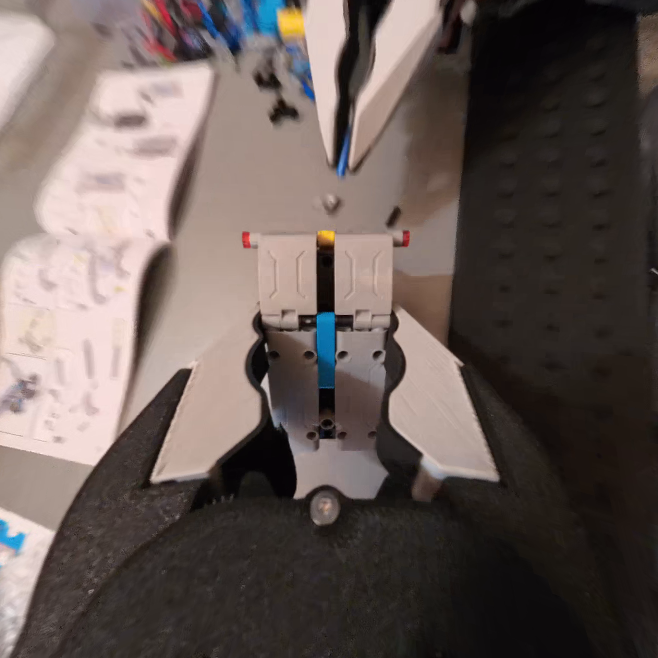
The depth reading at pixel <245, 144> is 24.3 centimetres.
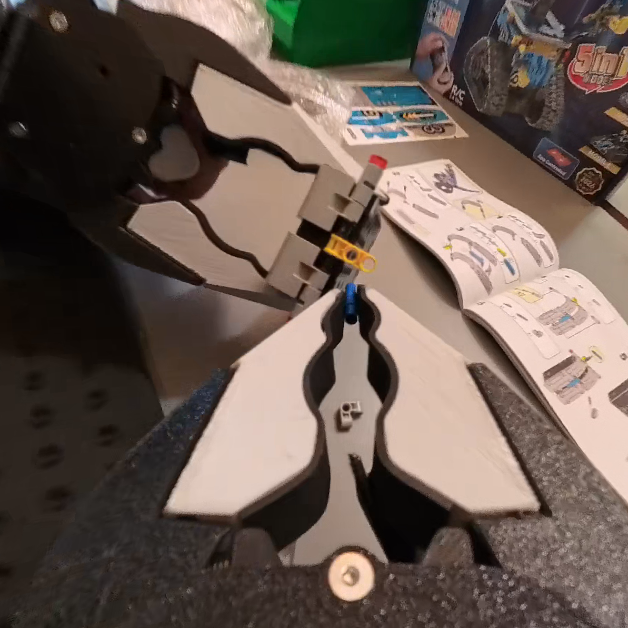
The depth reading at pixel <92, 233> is 18.6 centimetres.
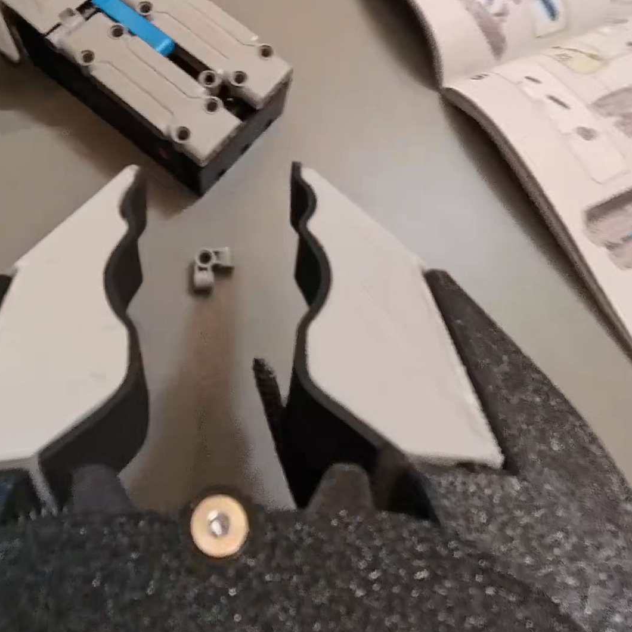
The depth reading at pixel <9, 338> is 7.3 centimetres.
